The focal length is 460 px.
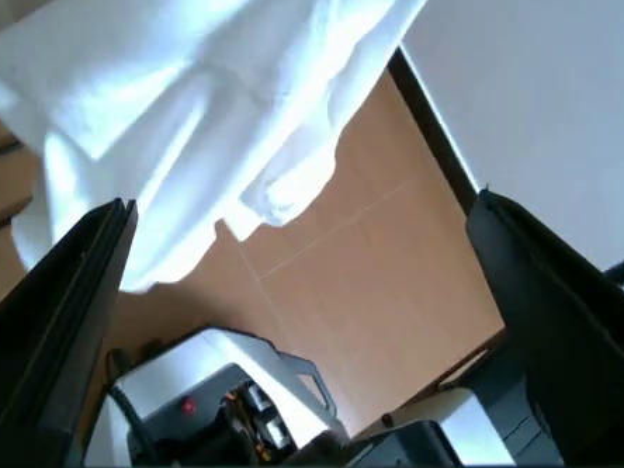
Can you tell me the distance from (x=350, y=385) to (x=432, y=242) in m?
0.57

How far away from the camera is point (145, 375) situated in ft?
2.86

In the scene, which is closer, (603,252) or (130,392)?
(130,392)

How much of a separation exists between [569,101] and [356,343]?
0.85 metres

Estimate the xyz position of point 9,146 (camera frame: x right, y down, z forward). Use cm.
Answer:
(-74.8, -21.6, 106.2)

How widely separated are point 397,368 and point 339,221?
1.583ft

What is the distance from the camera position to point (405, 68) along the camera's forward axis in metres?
1.56

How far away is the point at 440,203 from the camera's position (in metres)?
1.66

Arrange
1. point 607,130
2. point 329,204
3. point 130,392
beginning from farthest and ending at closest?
point 329,204 > point 607,130 > point 130,392

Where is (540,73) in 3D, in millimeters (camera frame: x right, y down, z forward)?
(590, -417, 1245)

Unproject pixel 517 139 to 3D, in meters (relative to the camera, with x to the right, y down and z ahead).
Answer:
(0.591, -0.273, 1.382)

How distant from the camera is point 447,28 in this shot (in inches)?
54.25

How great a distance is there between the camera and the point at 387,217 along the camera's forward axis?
1541 millimetres

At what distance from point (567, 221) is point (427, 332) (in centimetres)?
51.9

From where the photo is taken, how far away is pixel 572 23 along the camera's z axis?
113.1 cm

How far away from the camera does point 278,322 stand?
127.9 centimetres

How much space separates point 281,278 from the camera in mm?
1316

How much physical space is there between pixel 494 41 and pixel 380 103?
0.43m

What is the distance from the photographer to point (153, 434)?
846 mm

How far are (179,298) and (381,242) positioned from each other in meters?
0.68

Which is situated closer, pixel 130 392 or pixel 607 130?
pixel 130 392

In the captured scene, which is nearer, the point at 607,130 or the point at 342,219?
the point at 607,130

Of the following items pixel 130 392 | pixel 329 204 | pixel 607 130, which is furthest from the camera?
pixel 329 204
